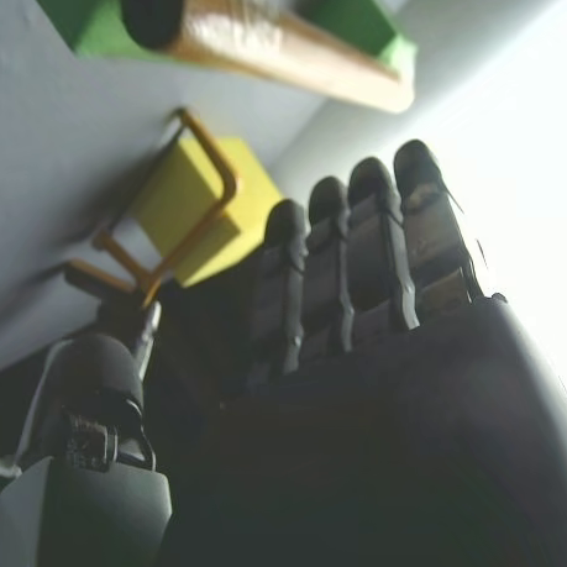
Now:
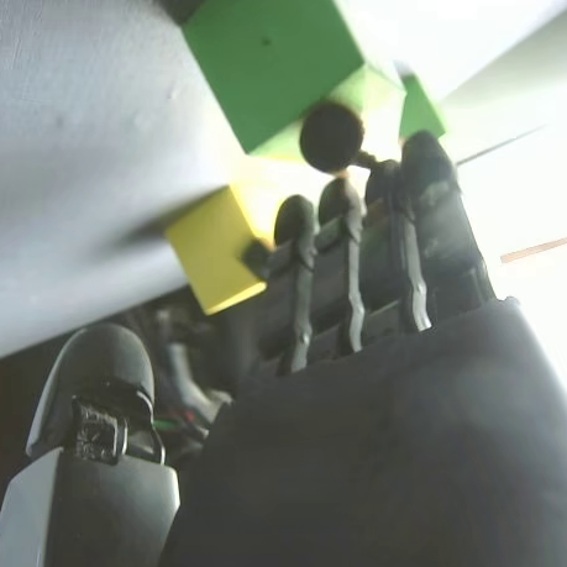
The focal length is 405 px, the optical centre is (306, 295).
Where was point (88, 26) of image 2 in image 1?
out of view
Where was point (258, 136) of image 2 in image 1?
[81, 23]
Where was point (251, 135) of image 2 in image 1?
[74, 24]
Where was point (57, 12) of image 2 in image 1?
out of view
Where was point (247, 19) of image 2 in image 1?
out of view
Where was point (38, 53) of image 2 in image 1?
out of view
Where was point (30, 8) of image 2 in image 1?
out of view
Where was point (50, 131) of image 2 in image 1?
out of view
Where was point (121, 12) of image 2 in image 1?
out of view
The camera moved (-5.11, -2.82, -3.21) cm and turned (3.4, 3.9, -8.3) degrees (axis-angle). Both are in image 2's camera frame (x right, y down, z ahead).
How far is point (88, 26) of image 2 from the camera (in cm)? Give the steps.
In image 1: out of view, so can't triangulate
Depth by eye ≈ 15.0 cm
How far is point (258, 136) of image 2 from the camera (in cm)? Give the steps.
In image 1: (81, 23)
Lens distortion: small
Corrected for the turn = (81, 23) rotated by (-3.4, -3.9, 8.3) degrees = (94, 16)
Shift in x = 94 − 258 = -164 px
Pixels from centre = 94 − 306 = -212 px
Depth = (focal length × move right − pixels from centre × move ahead) / shift = (405 × (-5.11) − (-212) × (-3.21)) / (-164) = (-2069.55 − 680.52) / (-164) = -2750.07 / (-164) = 16.8 cm
